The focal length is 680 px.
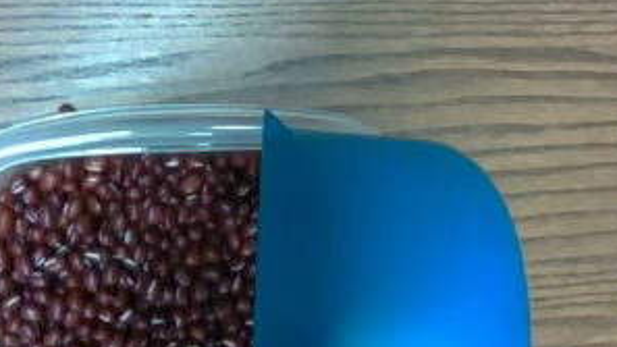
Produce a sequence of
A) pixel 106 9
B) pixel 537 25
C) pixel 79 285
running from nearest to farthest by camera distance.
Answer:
pixel 79 285 → pixel 106 9 → pixel 537 25

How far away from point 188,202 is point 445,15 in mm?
132

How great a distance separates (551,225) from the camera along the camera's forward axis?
0.977ft

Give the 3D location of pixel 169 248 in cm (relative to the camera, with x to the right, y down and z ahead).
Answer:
(-4.6, 2.5, 22.0)

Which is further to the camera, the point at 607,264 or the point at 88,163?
the point at 607,264

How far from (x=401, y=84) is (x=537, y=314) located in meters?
0.120

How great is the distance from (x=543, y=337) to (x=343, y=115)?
13.6 cm

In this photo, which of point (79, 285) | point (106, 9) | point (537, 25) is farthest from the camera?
point (537, 25)

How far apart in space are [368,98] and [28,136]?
0.138m

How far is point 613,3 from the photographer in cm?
29.3

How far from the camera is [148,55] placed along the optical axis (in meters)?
0.260

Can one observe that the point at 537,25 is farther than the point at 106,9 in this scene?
Yes

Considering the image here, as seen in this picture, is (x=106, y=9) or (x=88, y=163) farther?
(x=106, y=9)

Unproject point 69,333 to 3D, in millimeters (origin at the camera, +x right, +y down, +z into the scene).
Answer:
(-79, 53, 215)

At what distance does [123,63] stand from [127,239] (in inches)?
3.05

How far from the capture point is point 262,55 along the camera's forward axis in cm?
26.8

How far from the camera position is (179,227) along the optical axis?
22.1 cm

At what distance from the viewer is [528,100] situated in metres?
0.290

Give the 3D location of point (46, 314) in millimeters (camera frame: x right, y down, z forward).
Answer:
(-86, 46, 213)

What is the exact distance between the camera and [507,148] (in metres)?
0.291

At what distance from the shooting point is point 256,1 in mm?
266

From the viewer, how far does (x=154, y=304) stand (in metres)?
0.218

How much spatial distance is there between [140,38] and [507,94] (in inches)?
5.91
